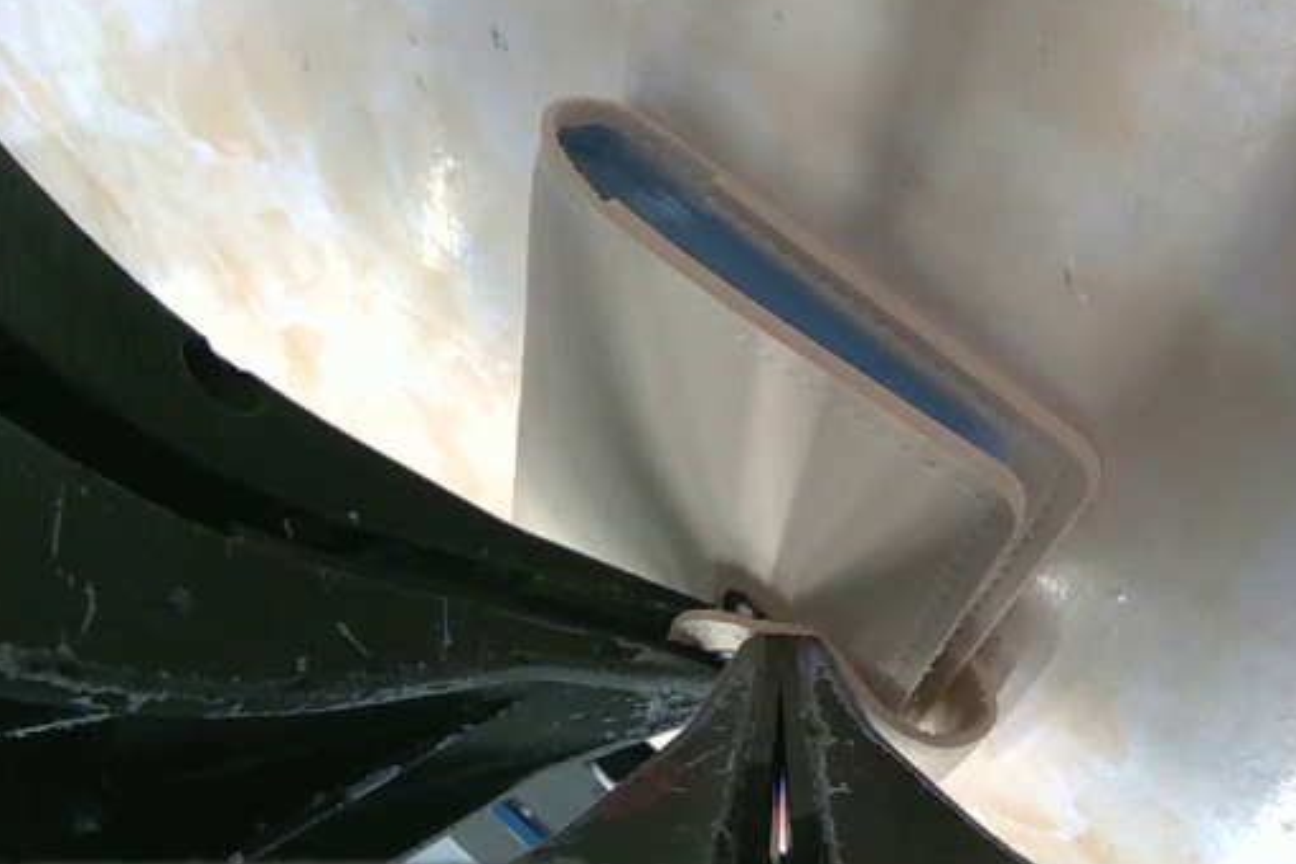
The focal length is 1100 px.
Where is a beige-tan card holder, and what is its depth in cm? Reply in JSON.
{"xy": [778, 448], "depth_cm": 12.8}
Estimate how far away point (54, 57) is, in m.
0.24
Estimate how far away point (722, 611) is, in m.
0.15
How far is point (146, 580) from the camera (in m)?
0.09
